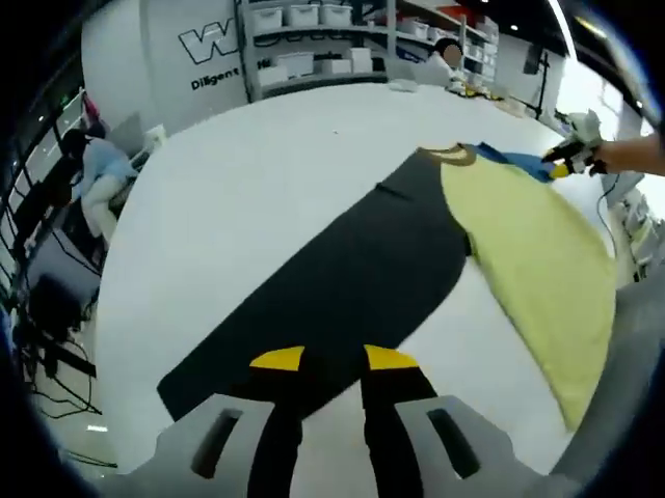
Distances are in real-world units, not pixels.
line length the spot at (x=299, y=233) to the spot at (x=391, y=231) - 90 mm.
the spot at (x=425, y=363) depth - 134 mm.
which nearer the spot at (x=307, y=68) vs the spot at (x=513, y=205) - The spot at (x=513, y=205).
closest between the spot at (x=459, y=285) and the spot at (x=510, y=155) - The spot at (x=459, y=285).
